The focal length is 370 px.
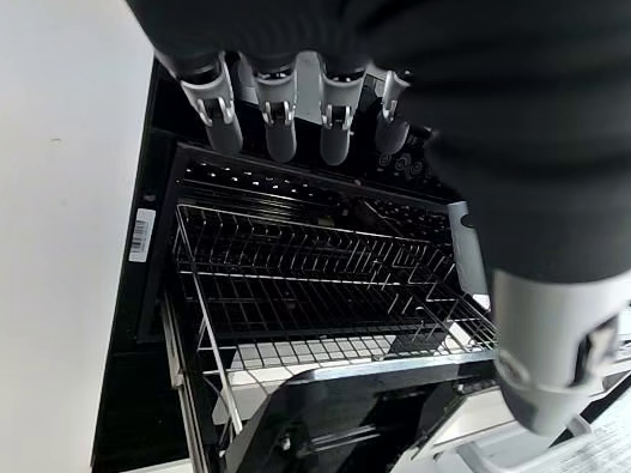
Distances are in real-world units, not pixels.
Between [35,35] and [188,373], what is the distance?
274mm

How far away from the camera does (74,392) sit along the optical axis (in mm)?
430

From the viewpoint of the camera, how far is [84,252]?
1.152 ft

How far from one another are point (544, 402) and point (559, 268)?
41 millimetres

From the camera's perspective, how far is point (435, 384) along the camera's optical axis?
216mm

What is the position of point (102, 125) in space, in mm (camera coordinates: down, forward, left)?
(-86, 304, 165)

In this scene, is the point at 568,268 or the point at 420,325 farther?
the point at 420,325

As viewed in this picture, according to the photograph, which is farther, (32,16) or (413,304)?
(413,304)

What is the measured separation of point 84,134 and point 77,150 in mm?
14

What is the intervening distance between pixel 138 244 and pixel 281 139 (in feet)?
0.830

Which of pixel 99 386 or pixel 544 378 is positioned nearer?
pixel 544 378

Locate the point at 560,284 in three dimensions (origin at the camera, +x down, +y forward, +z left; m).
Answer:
(0.009, 0.066, -0.045)

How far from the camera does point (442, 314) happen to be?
0.623 m

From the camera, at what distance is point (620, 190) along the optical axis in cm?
5.4

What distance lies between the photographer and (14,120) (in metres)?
0.283

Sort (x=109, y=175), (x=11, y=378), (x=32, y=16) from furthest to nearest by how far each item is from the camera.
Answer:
(x=11, y=378), (x=109, y=175), (x=32, y=16)

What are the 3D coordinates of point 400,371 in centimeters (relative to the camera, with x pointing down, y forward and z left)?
(7.4, 20.0, -4.6)

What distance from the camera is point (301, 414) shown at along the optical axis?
18.4 centimetres

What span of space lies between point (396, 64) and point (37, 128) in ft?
1.045

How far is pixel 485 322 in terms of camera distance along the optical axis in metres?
0.625

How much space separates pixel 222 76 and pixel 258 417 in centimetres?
15.8

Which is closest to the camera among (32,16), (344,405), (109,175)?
(344,405)

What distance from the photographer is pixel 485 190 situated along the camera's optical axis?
0.208ft
